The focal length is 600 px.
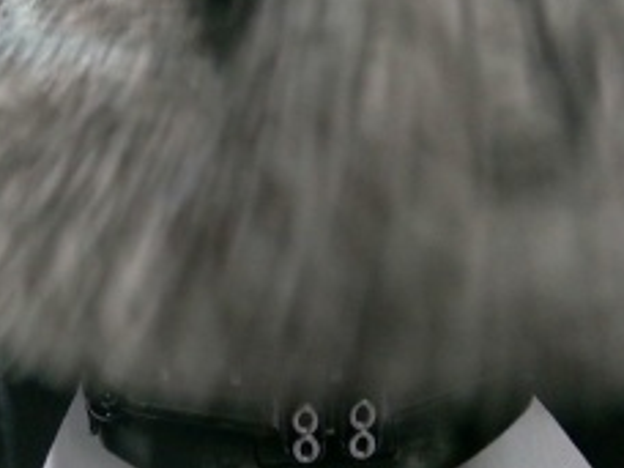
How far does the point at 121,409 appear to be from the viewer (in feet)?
0.300

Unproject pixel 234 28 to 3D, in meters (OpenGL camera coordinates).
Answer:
(-0.008, 0.020, -0.056)

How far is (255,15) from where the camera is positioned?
55mm

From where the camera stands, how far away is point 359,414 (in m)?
0.091

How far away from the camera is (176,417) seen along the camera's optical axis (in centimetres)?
9.4

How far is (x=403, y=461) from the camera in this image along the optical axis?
9.2 cm

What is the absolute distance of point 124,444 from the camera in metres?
0.095

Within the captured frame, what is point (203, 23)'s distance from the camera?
0.184 ft

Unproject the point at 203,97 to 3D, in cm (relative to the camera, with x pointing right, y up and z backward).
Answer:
(-1.1, 1.4, -6.0)

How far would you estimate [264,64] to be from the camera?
0.197 ft

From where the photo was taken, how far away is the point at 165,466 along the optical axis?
9.4 cm

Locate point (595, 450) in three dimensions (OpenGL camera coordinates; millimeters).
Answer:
(34, -26, -78)
